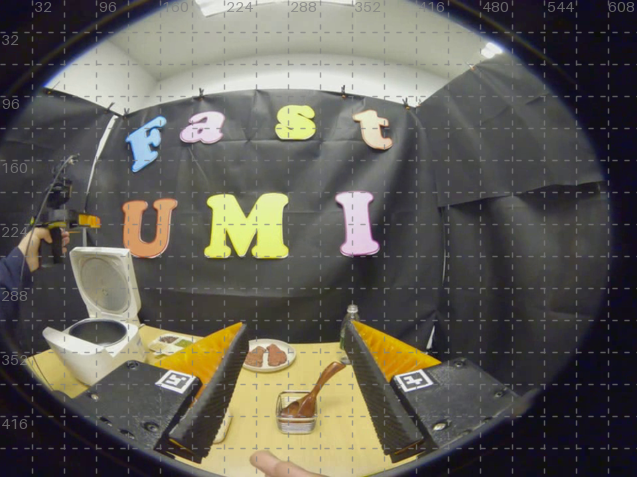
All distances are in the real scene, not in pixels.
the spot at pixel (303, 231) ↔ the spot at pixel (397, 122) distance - 879 mm
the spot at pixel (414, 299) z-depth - 919 mm
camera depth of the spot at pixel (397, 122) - 975 mm
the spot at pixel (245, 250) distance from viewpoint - 828 mm
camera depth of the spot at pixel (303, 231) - 874 mm
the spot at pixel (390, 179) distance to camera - 917 mm
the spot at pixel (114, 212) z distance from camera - 668 mm
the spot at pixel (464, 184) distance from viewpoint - 765 mm
